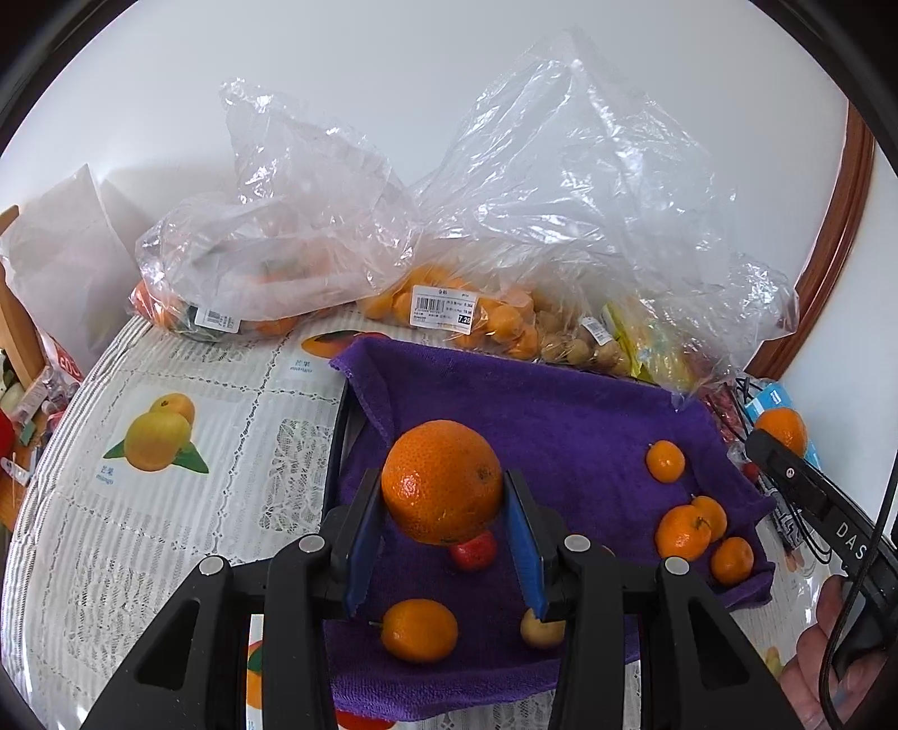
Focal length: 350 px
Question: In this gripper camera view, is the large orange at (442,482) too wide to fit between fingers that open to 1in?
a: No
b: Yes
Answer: b

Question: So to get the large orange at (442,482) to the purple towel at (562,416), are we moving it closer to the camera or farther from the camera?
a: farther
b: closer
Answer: a

